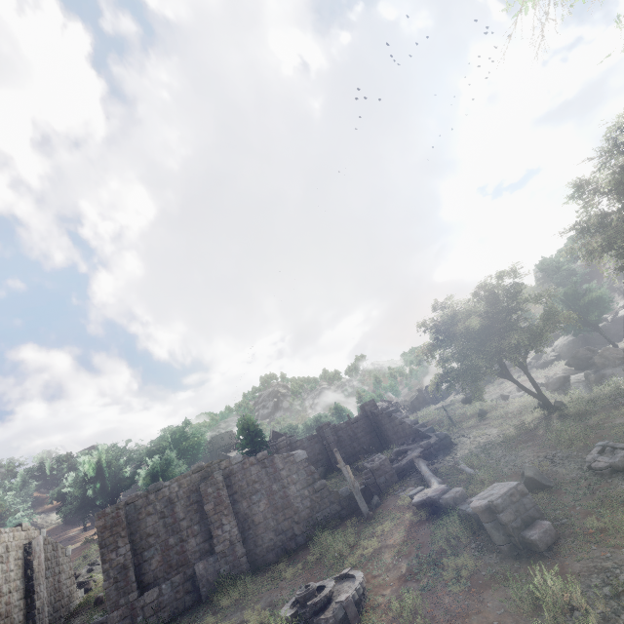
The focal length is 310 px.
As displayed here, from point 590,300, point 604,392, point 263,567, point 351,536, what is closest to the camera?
point 351,536

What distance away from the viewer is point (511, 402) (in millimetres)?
28094

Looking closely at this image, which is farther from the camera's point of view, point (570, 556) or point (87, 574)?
point (87, 574)

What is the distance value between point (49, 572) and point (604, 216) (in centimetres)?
3878

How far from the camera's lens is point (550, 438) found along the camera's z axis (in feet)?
47.7

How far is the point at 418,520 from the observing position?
13.3 metres

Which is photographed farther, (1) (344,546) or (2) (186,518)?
(2) (186,518)

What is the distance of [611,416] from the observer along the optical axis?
47.5 ft

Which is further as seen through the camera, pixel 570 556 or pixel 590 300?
pixel 590 300

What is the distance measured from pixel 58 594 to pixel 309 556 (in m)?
18.1

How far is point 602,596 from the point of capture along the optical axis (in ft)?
22.2

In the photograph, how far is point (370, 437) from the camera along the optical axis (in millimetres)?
29062

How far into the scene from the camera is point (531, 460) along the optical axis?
1416cm

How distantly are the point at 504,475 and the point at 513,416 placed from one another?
977 cm

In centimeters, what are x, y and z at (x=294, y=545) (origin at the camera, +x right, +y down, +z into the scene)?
(-92, 1252, 1673)

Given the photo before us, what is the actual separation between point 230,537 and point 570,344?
77346mm

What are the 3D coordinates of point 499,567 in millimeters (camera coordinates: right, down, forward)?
(5480, 7473, 9109)

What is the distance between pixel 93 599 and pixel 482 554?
26045mm

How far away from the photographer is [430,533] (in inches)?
479

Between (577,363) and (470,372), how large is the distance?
42204 millimetres

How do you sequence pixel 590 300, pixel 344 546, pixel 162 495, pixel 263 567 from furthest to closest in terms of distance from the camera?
pixel 590 300 > pixel 162 495 > pixel 263 567 > pixel 344 546

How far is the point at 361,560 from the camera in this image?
1279cm

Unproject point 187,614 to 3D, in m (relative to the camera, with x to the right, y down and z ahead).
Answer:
(-5.69, 13.86, 14.28)
